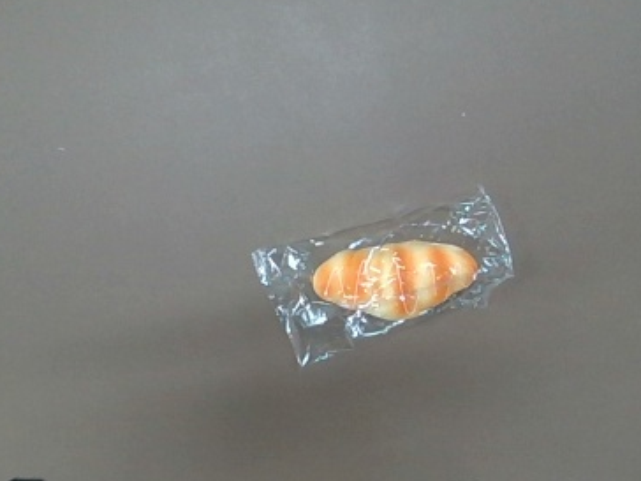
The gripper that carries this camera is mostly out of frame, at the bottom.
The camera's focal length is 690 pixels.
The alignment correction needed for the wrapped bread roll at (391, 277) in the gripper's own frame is 10 cm to the right and 4 cm down.
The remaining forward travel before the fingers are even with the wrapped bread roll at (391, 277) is 39 cm.
